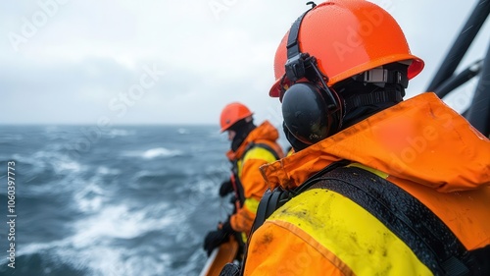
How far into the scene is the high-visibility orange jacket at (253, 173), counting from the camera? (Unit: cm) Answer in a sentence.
The range from the camera to the high-visibility orange jacket at (253, 173) is 324.7 centimetres.
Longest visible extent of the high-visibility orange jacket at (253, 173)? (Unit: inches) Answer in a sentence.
Measured along its longest side, the high-visibility orange jacket at (253, 173) is about 35.2 inches.
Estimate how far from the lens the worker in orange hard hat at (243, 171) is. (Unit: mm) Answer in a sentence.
The worker in orange hard hat at (243, 171) is at a depth of 3317 millimetres.
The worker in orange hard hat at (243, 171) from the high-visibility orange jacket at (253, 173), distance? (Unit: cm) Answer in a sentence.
A string stretched from the worker in orange hard hat at (243, 171) to the high-visibility orange jacket at (253, 173) would measure 10.1 centimetres.
